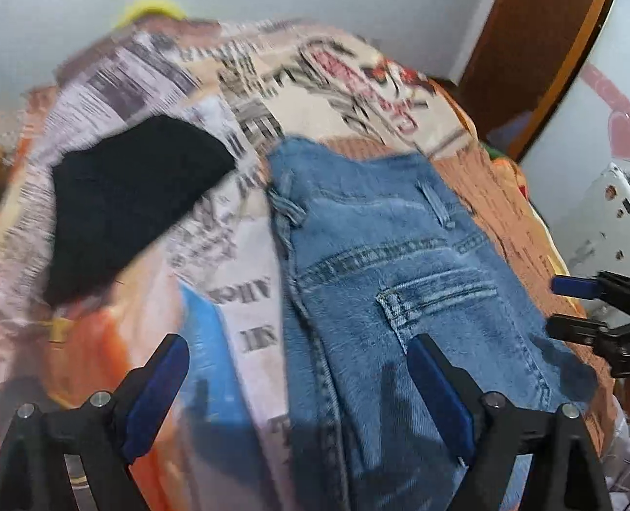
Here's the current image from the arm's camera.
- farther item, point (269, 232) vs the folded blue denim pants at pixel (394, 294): point (269, 232)
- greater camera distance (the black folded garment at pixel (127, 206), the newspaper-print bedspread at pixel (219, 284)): black folded garment
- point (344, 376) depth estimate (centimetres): 14.1
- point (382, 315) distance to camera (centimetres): 15.2
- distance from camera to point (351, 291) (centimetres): 16.0
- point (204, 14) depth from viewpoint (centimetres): 95.5
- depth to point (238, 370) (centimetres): 16.5
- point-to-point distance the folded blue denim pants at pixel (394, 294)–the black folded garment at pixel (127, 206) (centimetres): 28.9
